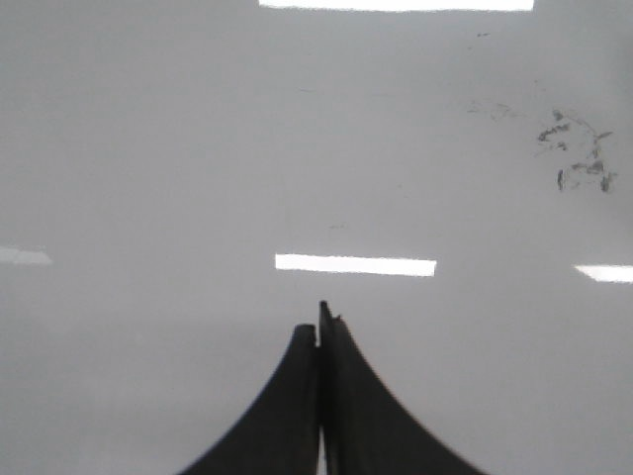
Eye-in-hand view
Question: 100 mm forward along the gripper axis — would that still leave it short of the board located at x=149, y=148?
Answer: Yes.

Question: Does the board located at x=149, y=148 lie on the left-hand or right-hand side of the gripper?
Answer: left

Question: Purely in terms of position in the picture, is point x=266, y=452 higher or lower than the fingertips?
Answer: Lower.

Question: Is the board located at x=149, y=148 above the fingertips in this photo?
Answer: Yes.

